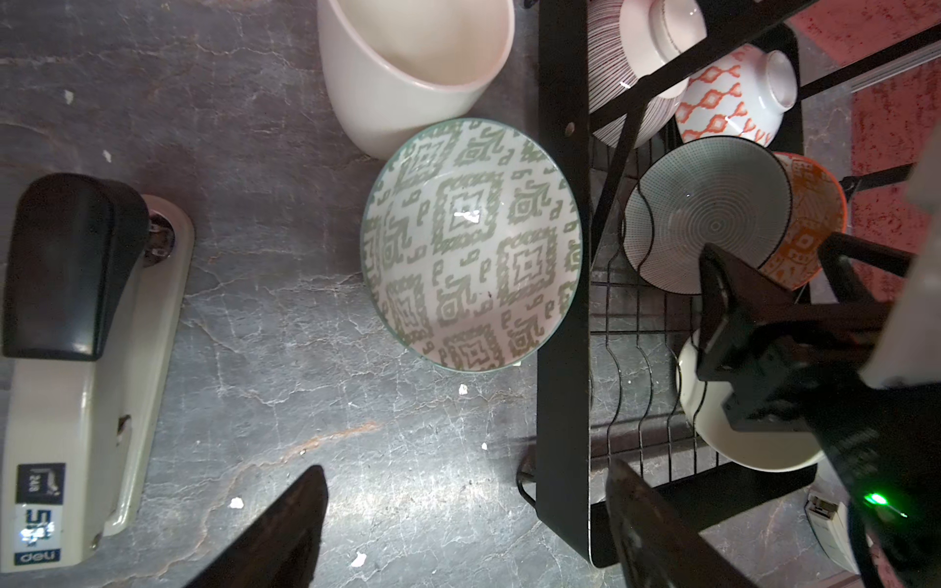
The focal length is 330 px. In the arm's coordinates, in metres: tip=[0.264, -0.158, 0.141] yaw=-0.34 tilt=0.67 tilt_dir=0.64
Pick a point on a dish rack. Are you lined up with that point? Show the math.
Dish rack: at (564, 412)
Where the gripper would land if it went straight down: (379, 391)
Gap right in the image ~ 0.105 m
Gap up in the image ~ -0.011 m
Image right, in the arm's axes = (cos(yaw), sin(yaw)) = (cos(-0.34), sin(-0.34)) = (0.943, -0.333)
Image up, in the arm's axes = (-sin(yaw), cos(yaw)) = (0.333, 0.943)
Move = gap right * image right + gap up * image up = 0.105 * (0.943, -0.333) + (-0.011) * (0.333, 0.943) = (0.095, -0.045) m
Goal = tip + move = (0.264, -0.158) + (0.095, -0.045) = (0.359, -0.203) m
Length of the move = sqrt(0.095**2 + (-0.045)**2) = 0.105 m
Lined up (within 0.02 m)? 0.105 >= 0.02, so no
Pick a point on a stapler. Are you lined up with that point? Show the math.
Stapler: at (77, 357)
Where the gripper would land if it went straight down: (379, 391)
Gap right in the image ~ -0.120 m
Gap up in the image ~ 0.031 m
Image right, in the arm's axes = (cos(yaw), sin(yaw)) = (cos(-0.34), sin(-0.34)) = (0.943, -0.333)
Image up, in the arm's axes = (-sin(yaw), cos(yaw)) = (0.333, 0.943)
Move = gap right * image right + gap up * image up = -0.120 * (0.943, -0.333) + 0.031 * (0.333, 0.943) = (-0.103, 0.069) m
Goal = tip + move = (0.264, -0.158) + (-0.103, 0.069) = (0.161, -0.089) m
Length of the move = sqrt((-0.103)**2 + 0.069**2) = 0.124 m
Lined up (within 0.02 m)? 0.124 >= 0.02, so no
